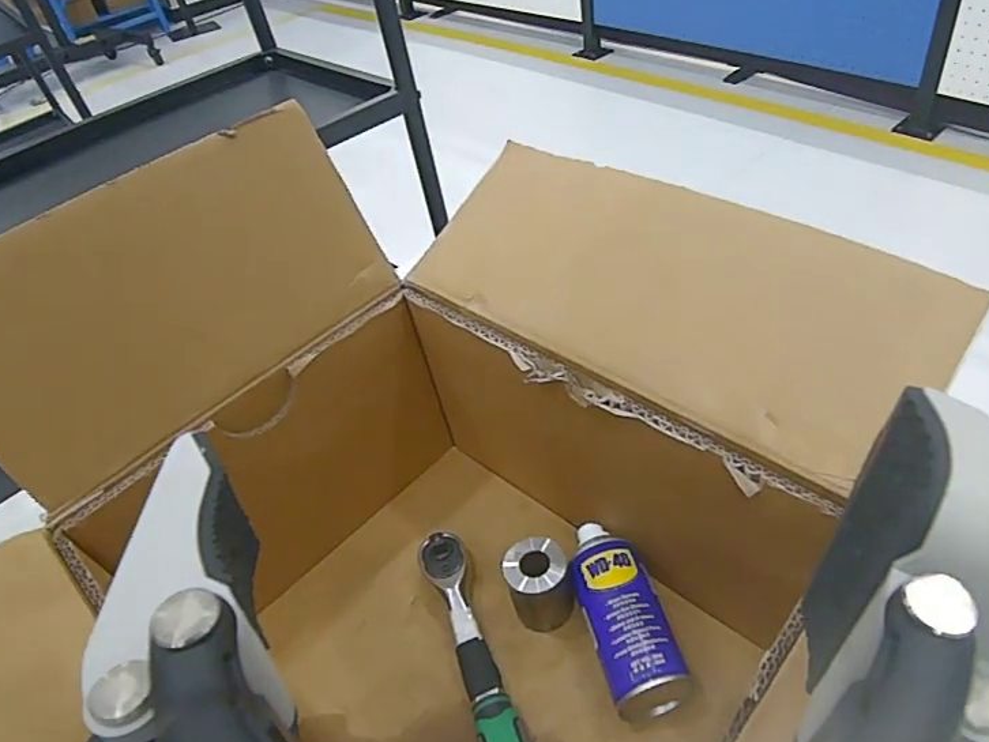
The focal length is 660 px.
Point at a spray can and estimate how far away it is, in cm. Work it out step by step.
Position in the image: (632, 636)
Edge pixels: (591, 630), (661, 606)
Apparent size = sqrt((661 - 591)^2 + (630 - 606)^2) = 74 px
True size: about 4.0 cm
Distance from the camera = focal length * true size / apparent size = 660 * 4.0 / 74 = 35.7 cm
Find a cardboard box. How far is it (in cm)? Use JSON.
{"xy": [657, 362], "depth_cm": 32.2}
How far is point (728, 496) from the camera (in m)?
0.316
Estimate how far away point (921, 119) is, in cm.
208.0
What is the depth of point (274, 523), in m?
0.412
